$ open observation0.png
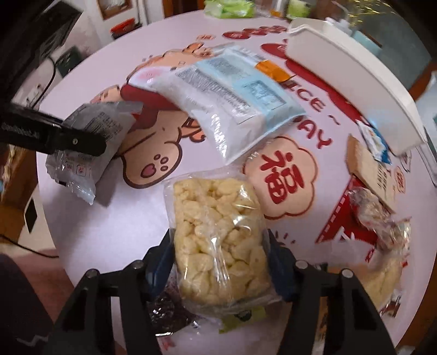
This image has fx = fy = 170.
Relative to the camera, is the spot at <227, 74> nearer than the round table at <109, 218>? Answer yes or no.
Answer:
No.
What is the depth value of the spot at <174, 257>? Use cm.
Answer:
9.9 centimetres.
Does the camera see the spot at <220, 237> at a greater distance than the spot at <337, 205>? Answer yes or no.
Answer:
No.
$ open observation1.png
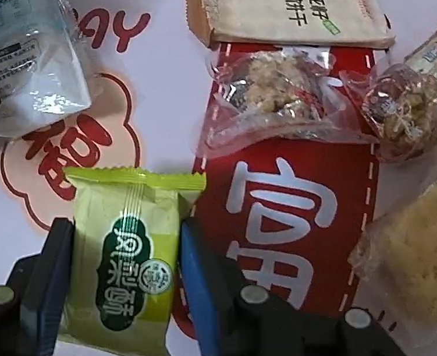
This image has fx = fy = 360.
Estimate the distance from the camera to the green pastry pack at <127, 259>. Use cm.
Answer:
10.6 centimetres.
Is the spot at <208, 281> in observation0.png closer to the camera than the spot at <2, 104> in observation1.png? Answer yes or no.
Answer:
Yes.
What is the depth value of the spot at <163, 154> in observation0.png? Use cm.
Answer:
15.6 centimetres.
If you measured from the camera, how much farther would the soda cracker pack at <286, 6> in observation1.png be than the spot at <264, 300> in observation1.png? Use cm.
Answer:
10.2 centimetres.
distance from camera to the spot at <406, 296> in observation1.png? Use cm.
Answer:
13.0 centimetres.
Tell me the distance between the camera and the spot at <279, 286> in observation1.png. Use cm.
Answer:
15.7 centimetres.
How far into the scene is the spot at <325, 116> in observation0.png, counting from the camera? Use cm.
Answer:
18.0 centimetres.
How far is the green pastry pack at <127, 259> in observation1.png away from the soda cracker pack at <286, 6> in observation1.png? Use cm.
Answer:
15.8 centimetres.
